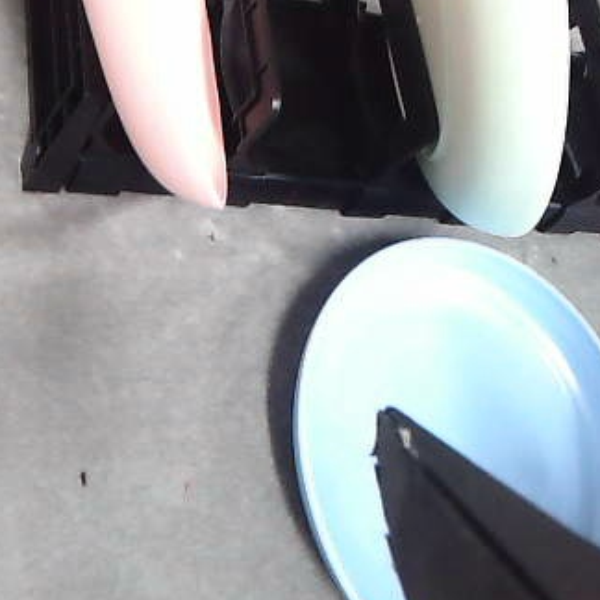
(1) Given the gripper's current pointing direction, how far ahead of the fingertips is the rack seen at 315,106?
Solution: 31.3 centimeters
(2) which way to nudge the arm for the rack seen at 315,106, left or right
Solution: Right
